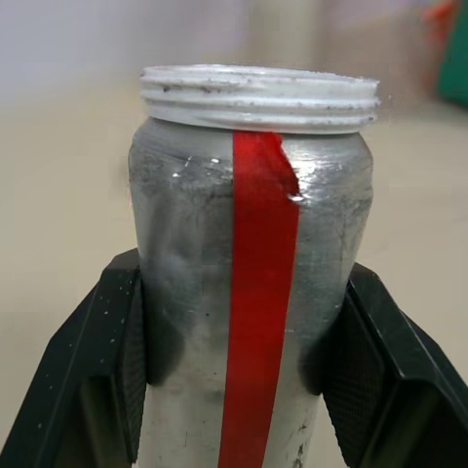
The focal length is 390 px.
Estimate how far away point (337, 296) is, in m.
0.068
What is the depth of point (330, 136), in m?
0.062
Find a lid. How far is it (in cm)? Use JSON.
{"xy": [219, 97], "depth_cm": 5.8}
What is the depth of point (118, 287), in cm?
7.1
